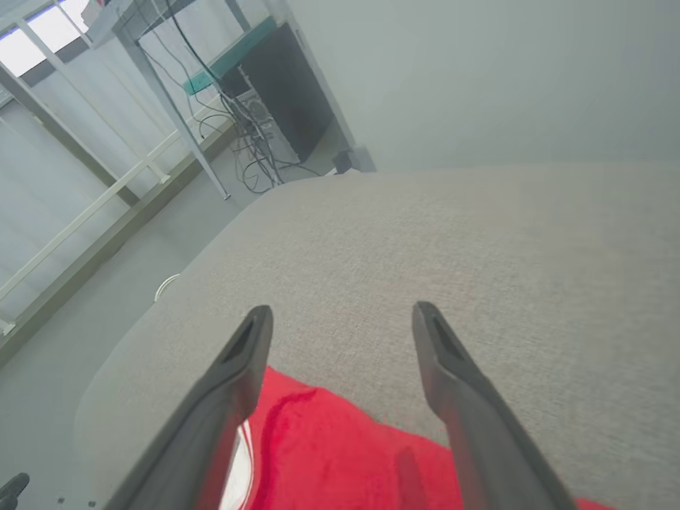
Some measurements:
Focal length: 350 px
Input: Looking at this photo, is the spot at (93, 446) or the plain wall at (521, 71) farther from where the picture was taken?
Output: The plain wall at (521, 71)
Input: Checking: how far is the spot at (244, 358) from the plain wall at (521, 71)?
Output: 0.610 m
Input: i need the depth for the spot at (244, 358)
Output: 0.082 m
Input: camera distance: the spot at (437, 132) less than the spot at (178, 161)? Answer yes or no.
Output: Yes
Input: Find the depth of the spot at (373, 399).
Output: 0.229 m
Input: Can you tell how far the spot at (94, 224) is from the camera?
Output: 1.725 m
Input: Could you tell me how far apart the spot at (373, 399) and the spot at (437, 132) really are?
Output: 0.597 m
